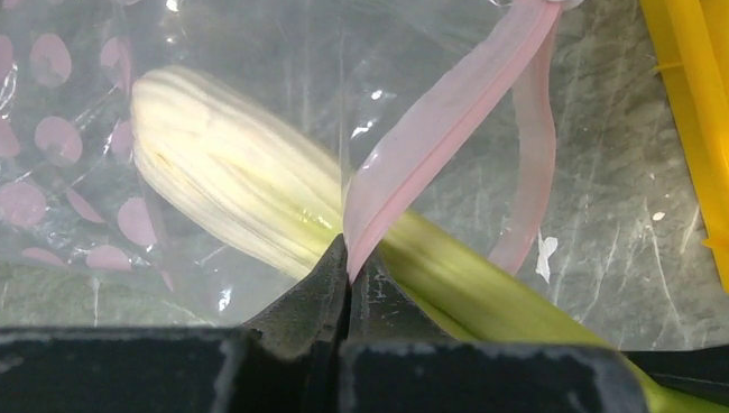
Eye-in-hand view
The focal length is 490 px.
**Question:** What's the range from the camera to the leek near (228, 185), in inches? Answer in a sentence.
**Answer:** In this image, the depth of the leek near (228, 185) is roughly 6.8 inches.

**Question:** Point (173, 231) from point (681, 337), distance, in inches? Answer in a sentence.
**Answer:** The straight-line distance between point (173, 231) and point (681, 337) is 14.7 inches.

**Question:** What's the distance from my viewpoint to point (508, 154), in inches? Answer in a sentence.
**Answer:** In camera coordinates, point (508, 154) has a depth of 13.0 inches.

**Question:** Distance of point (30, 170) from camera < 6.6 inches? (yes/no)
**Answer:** no

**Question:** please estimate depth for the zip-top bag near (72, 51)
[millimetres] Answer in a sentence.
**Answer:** In this image, the depth of the zip-top bag near (72, 51) is roughly 330 millimetres.

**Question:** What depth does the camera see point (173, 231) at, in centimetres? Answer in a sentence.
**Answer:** Point (173, 231) is at a depth of 34.2 centimetres.

